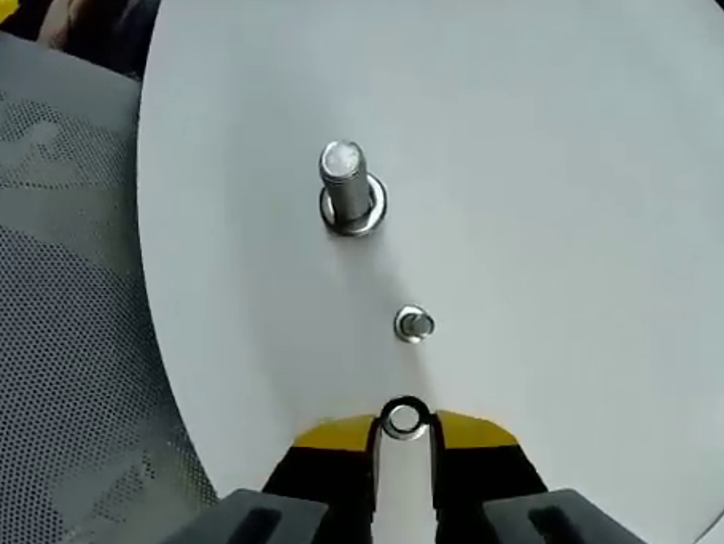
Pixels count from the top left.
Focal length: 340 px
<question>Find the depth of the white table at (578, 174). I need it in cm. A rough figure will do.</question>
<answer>About 19 centimetres</answer>
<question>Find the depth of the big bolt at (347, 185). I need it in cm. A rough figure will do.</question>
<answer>About 14 centimetres</answer>
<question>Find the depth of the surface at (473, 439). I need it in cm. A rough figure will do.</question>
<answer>About 8 centimetres</answer>
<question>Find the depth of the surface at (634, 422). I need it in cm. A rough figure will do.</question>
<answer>About 16 centimetres</answer>
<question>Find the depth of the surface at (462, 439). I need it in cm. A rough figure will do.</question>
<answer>About 8 centimetres</answer>
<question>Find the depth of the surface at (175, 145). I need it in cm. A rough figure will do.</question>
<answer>About 21 centimetres</answer>
